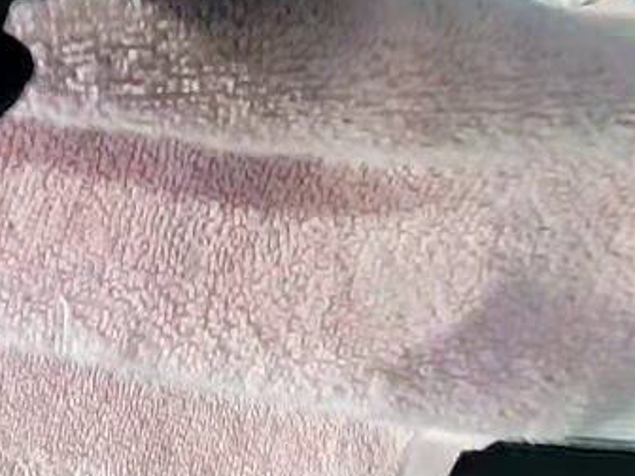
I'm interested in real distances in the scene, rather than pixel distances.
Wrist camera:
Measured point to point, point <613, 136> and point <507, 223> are 1 inch apart.
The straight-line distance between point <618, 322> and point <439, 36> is 3 inches.
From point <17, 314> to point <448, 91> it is 4 inches.
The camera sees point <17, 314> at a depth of 5 inches.
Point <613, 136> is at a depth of 6 inches.
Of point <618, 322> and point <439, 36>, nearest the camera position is point <439, 36>.
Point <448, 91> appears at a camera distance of 5 inches.
